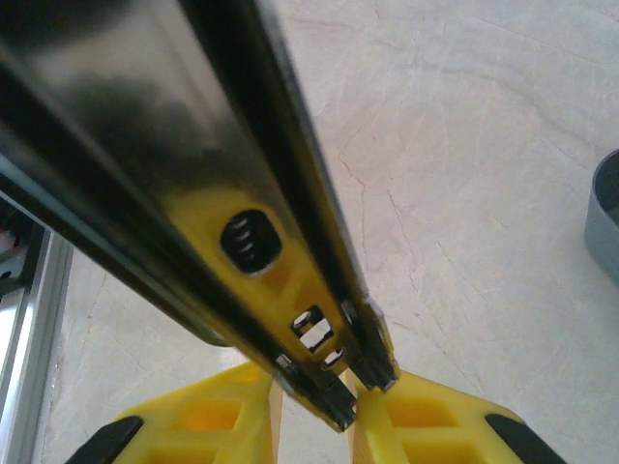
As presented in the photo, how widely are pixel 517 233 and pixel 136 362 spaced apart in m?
0.234

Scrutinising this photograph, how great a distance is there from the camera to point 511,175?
0.218 m

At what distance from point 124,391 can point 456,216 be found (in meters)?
0.222

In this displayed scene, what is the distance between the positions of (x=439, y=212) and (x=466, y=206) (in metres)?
0.015

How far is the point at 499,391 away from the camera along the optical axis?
6.58 inches

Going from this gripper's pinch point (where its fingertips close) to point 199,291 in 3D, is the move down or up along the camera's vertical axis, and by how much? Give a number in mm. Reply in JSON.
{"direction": "up", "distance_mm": 27}

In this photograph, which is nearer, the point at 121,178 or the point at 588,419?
the point at 121,178

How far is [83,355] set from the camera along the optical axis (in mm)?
251

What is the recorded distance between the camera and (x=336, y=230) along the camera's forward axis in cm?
5.4

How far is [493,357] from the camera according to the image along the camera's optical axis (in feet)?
0.572

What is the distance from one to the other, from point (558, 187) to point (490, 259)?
0.057m

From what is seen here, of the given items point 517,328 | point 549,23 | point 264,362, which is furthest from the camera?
point 549,23

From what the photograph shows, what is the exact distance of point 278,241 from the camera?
52 mm

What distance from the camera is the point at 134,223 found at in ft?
0.142

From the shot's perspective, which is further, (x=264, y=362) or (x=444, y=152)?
(x=444, y=152)

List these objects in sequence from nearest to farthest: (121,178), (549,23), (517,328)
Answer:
(121,178), (517,328), (549,23)

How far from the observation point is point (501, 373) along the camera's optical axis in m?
0.170

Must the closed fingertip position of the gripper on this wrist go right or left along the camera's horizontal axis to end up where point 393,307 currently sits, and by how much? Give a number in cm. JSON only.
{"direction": "right", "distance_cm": 4.5}

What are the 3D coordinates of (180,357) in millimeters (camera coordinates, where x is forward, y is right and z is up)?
(227, -75, -74)

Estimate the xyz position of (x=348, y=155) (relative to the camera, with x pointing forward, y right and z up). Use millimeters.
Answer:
(265, 30, 55)

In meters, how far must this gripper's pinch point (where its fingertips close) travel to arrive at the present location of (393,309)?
0.117

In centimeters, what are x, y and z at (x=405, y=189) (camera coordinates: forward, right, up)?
(23.6, 6.2, 2.7)

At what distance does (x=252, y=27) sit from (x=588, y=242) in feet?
0.659

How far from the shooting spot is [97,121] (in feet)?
0.122

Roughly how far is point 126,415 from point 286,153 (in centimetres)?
5.3

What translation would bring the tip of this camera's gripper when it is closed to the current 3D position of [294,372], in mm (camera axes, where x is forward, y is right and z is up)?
(-28, -3, 11)
